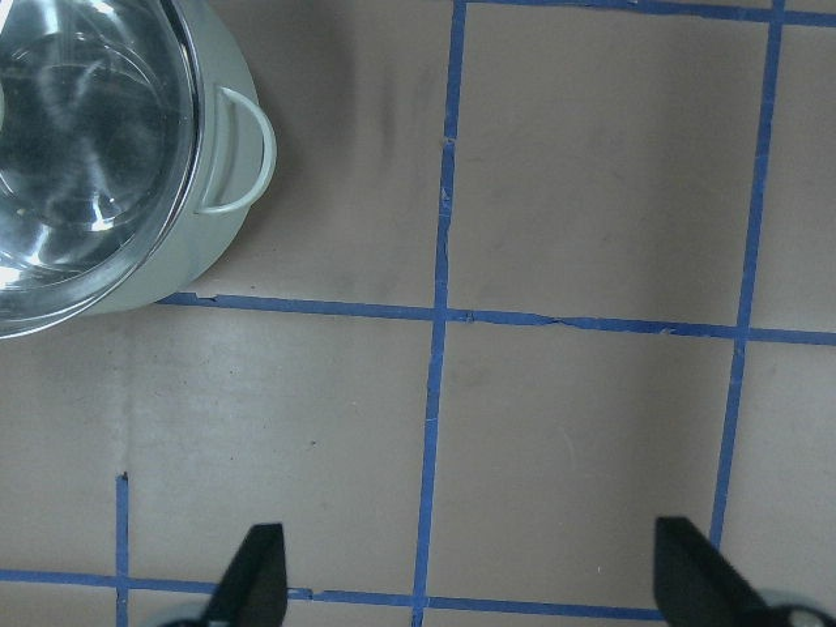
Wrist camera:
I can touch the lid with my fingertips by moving 225 millimetres left, 174 millimetres up and 257 millimetres forward.
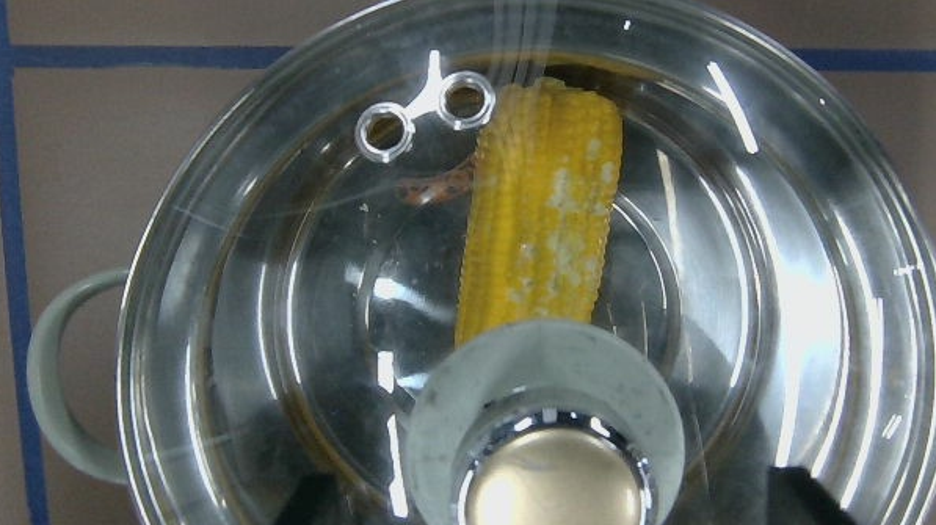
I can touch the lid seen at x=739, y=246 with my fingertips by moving 83 millimetres right, 35 millimetres up and 130 millimetres forward.
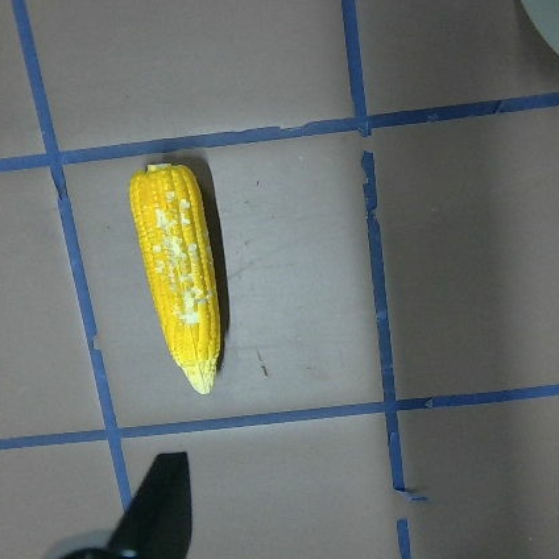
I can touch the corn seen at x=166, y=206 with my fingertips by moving 125 millimetres left, 54 millimetres up and 276 millimetres forward.
